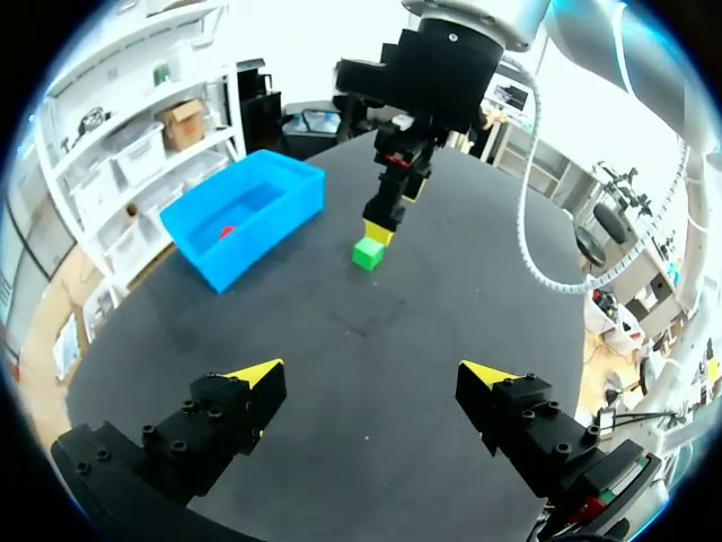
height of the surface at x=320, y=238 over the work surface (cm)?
0.0 cm

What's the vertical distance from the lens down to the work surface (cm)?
25.2 cm

